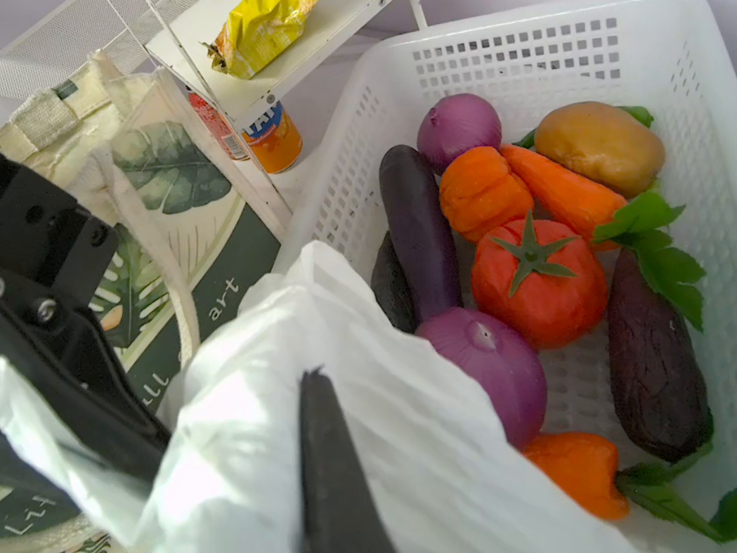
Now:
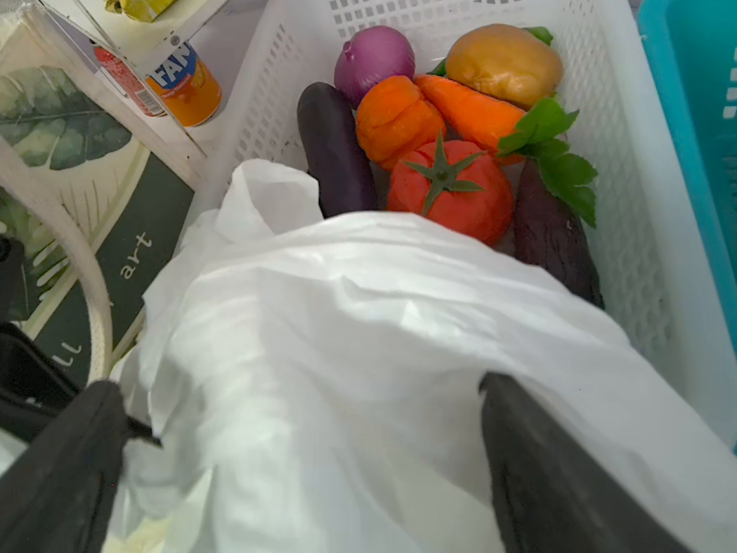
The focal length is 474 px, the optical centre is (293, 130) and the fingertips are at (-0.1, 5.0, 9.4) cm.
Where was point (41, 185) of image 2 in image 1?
[155, 227]
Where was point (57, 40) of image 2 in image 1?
[180, 98]
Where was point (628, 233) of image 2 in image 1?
out of view
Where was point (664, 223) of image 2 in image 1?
out of view
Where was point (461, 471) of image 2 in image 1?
out of view
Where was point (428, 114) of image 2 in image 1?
[517, 190]
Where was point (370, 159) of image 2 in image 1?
[454, 229]
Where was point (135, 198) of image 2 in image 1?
[229, 245]
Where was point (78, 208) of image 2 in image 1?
[181, 249]
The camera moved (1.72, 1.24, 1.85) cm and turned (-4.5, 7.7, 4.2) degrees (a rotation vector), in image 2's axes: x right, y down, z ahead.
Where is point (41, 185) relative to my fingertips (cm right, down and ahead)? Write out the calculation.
In image 1: (155, 227)
Lens distortion: small
With the camera's turn undone = (155, 227) rotated by (4.5, -7.7, -4.2) degrees = (92, 205)
Shift in x = 92 - 41 = 51 px
Pixels from centre = 92 - 293 = -201 px
Depth = (focal length · move right - pixels from centre · move ahead) / shift = (474 · 1.72 - (-201) · 1.85) / 51 = (815.28 - (-371.85)) / 51 = 1187.13 / 51 = 23.3 cm
Right of the camera = (x - centre x) · depth / focal length = (41 - 293) · 23.3 / 474 = -12.4 cm
Down from the camera = (y - centre y) · depth / focal length = (185 - 130) · 23.3 / 474 = 2.7 cm
From the fingertips = (right, down, depth) - fingertips = (-12.4, 2.7, 23.3) - (-0.1, 5.0, 9.4) = (-12.3, -2.3, 13.9) cm
Is that point where the fingertips would close? no
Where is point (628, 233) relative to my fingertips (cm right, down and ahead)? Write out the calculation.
In image 1: out of view, so can't triangulate
Estimated depth ≈ 23.0 cm
Right of the camera ≈ 16.3 cm
Down from the camera ≈ 4.7 cm
From the fingertips = (right, down, depth) - fingertips = (16.3, 4.7, 23.0) - (-0.1, 5.0, 9.4) = (16.4, -0.3, 13.6) cm
Is that point where the fingertips would close? no
